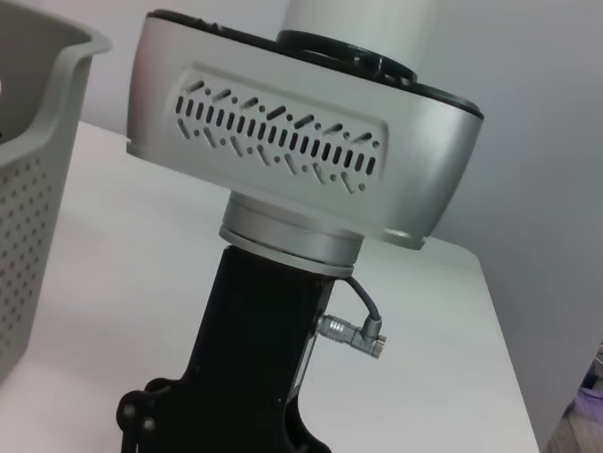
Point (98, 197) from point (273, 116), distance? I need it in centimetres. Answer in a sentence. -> Point (98, 197) and point (273, 116) are 47.5 centimetres apart.
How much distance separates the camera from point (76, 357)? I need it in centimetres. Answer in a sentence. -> The distance between the lens and point (76, 357) is 43.0 centimetres.
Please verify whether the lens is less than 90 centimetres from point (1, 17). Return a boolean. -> True
